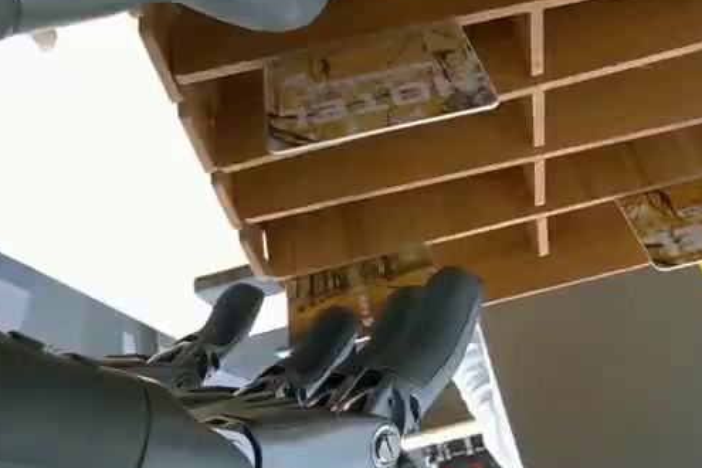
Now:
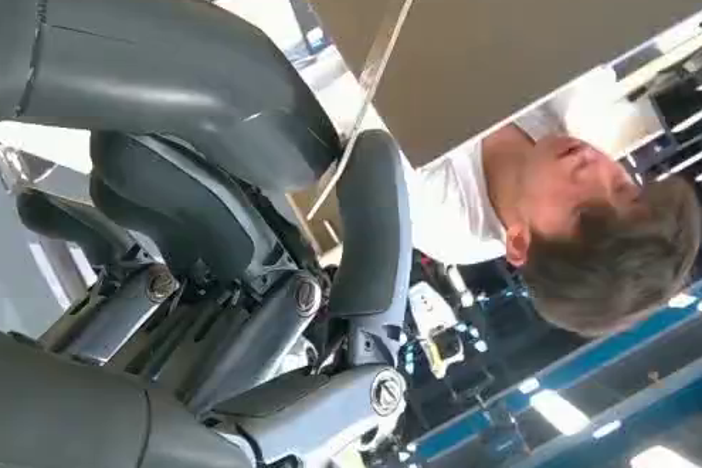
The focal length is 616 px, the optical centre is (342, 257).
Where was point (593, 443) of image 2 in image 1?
out of view
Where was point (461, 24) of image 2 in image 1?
[640, 392]
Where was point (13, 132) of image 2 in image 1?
[144, 312]
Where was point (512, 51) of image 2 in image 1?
[697, 448]
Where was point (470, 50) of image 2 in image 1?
[645, 427]
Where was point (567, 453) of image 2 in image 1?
out of view
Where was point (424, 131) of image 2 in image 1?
out of view
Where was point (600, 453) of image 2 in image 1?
out of view
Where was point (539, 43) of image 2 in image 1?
out of view
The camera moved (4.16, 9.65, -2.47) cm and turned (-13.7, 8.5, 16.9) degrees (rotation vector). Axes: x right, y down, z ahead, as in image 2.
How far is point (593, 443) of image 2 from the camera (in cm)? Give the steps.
In image 1: out of view, so can't triangulate
Depth ≈ 384.3 cm
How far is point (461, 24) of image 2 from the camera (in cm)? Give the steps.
In image 1: (640, 392)
Lens distortion: small
With the camera's turn undone = (640, 392) rotated by (13.7, -8.5, -16.9) degrees = (537, 168)
Shift in y = 168 − 24 = 144 px
Pixels from centre = 168 − 257 = -89 px
Depth = (focal length × move down − pixels from centre × move ahead) ÷ shift = (616 × 9.65 − (-89) × (-2.47)) ÷ 144 = (5944.4 − 219.83) ÷ 144 = 5724.57 ÷ 144 = 39.8 cm
